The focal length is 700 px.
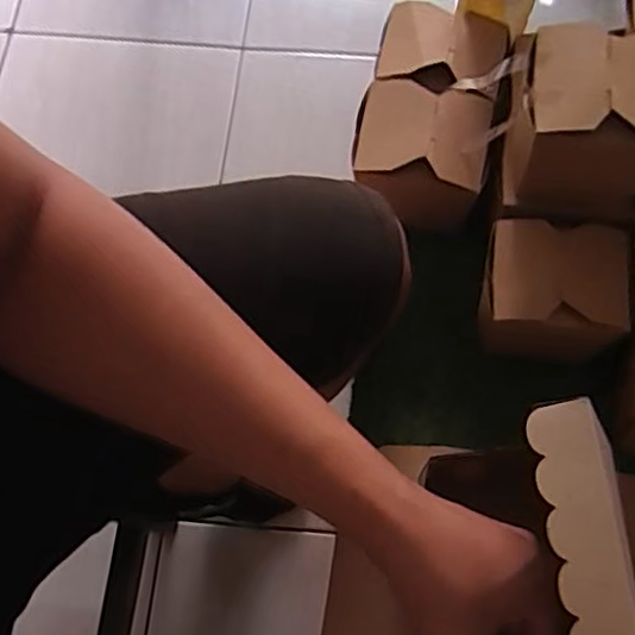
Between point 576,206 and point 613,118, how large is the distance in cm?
8.4

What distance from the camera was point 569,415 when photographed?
0.359 meters

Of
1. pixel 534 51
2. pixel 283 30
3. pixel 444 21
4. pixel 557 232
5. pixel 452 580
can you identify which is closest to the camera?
pixel 452 580

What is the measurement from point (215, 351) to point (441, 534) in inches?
5.81

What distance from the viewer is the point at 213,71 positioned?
51.80 inches

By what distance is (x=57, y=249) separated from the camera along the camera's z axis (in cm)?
34.2

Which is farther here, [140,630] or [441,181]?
[140,630]

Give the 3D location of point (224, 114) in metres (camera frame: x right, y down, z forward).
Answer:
(-0.162, -0.348, 1.313)

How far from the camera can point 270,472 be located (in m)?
0.357

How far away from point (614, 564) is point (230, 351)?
215mm

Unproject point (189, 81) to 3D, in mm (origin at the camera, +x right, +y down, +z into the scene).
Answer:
(-222, -406, 1326)

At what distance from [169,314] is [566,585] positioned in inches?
9.20

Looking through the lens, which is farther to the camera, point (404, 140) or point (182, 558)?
point (182, 558)

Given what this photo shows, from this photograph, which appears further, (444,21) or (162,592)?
(162,592)

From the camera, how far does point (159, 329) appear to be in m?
0.348

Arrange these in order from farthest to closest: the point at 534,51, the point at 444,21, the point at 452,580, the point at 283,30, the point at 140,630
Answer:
the point at 283,30 → the point at 140,630 → the point at 444,21 → the point at 534,51 → the point at 452,580

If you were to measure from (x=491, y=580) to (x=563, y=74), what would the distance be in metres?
0.321

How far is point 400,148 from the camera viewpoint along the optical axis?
0.550 m

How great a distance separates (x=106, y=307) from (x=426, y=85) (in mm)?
350

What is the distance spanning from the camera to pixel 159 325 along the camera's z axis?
0.348 meters

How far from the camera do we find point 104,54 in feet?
4.450

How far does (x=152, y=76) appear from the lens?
1339 millimetres

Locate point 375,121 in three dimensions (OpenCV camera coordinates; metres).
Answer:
(0.045, -0.147, 0.570)
